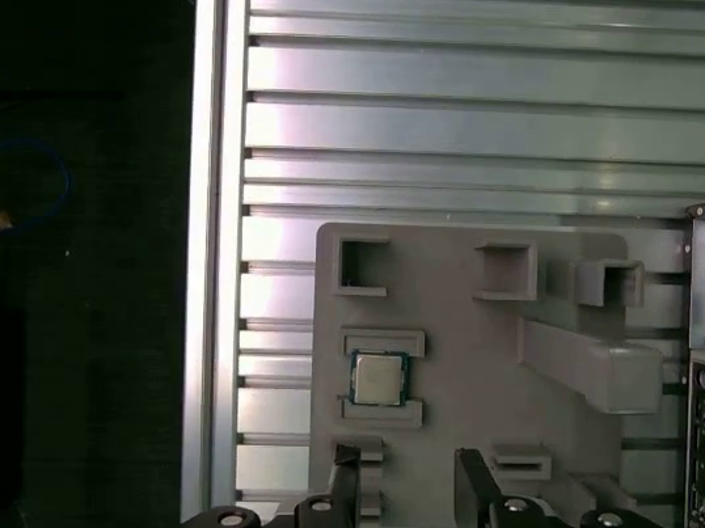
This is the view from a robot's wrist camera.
The camera sees the cpu at 379,377 at a depth of 34.3 cm.
The distance between the lens and the plate at 459,362 is 35.5 cm.
Seen from the camera, pixel 578,443 lies at a depth of 35.4 cm.
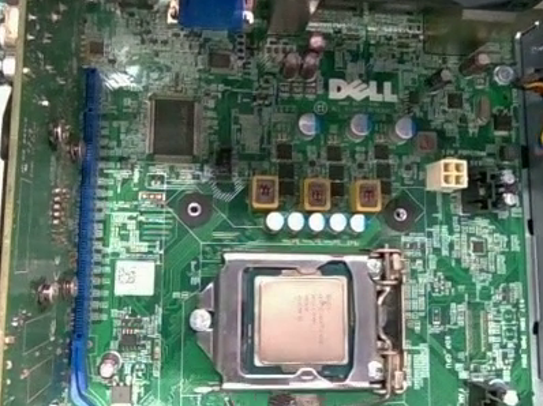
The camera sees the green motherboard at 231,239 at a depth of 19.0 cm.
The distance between the lens and the cpu at 300,320 is 18.5 cm.
Seen from the camera, pixel 486,252 lies at a depth of 20.5 cm.
